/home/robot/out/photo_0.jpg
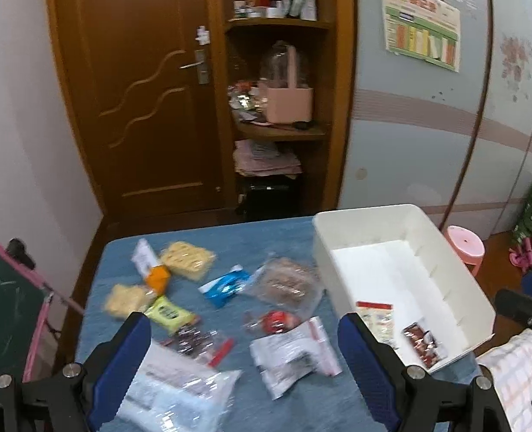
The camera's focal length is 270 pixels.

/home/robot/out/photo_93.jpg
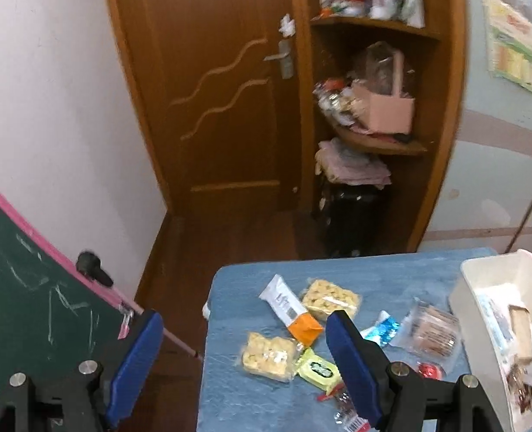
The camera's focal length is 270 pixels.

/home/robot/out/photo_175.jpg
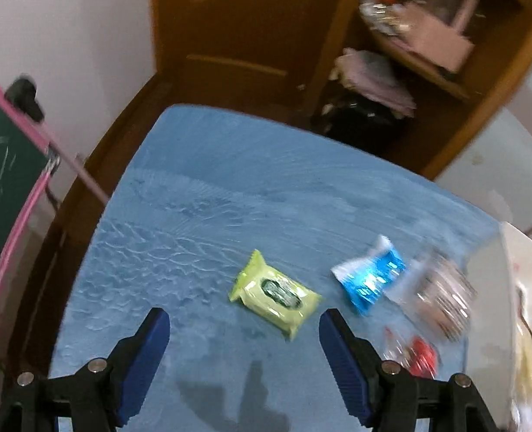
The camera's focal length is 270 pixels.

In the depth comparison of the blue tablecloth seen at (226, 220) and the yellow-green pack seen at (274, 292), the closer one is the yellow-green pack.
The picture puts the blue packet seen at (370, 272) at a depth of 233 millimetres.
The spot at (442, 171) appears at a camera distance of 766 millimetres.
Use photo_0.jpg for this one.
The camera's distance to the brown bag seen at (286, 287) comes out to 404 millimetres.
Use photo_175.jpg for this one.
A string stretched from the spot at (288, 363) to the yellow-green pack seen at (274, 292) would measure 62 millimetres.
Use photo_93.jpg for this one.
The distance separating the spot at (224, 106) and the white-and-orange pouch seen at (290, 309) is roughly 1154 millimetres.
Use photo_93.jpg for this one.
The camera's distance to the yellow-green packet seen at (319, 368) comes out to 325 millimetres.
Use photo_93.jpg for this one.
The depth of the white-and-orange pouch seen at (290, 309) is 385 millimetres.
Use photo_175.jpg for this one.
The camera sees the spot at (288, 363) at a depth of 198 millimetres.
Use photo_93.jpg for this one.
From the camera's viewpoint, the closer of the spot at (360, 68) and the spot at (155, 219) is the spot at (360, 68).
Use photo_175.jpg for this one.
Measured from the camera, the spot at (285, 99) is 1383 millimetres away.
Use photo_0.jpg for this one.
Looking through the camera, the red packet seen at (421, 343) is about 338 millimetres away.
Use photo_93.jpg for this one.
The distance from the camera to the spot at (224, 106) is 1268 millimetres.
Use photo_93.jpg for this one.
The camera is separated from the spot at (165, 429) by 731 millimetres.
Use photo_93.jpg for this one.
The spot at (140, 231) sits 1268 millimetres from the camera.
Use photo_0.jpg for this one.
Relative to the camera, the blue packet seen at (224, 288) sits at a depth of 419 millimetres.
